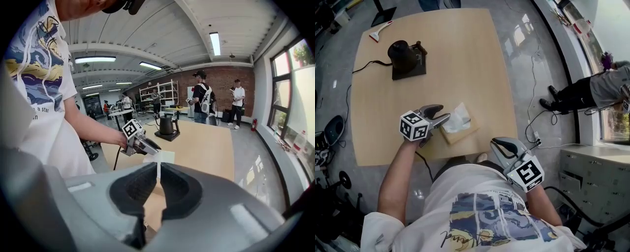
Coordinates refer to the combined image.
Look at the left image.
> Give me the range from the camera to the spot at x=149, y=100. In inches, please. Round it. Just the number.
199
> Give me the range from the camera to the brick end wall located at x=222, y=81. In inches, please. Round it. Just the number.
94
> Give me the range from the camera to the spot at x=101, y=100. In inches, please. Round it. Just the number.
180
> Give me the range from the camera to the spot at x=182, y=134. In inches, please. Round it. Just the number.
27
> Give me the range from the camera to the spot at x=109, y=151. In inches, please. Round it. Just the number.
21
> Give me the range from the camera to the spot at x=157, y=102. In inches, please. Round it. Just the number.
149
